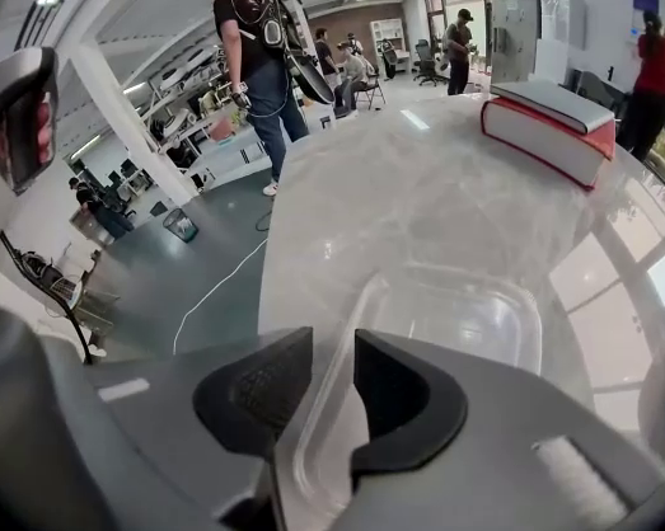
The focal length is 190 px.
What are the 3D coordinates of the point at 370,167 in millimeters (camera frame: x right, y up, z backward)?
(46, 117, -207)

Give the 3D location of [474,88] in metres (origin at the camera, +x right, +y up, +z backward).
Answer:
(2.839, 3.360, -2.227)

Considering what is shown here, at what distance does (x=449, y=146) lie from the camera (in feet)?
0.62

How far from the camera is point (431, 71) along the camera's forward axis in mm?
2751

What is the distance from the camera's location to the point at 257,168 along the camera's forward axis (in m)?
2.18

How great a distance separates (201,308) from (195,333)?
0.17 meters

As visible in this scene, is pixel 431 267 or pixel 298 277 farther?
pixel 298 277

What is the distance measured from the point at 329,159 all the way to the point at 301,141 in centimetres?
11.2

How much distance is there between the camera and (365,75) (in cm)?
226.6

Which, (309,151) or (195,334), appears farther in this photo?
(195,334)

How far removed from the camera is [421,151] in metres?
0.20

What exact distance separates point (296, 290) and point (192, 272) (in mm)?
1596

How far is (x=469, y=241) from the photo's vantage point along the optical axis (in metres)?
0.13

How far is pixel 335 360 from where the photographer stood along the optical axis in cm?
11.9

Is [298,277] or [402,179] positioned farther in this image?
[402,179]

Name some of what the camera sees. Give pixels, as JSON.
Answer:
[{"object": "clear container", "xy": [464, 315]}]

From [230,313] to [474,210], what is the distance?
3.995 feet

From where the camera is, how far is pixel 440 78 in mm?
2846
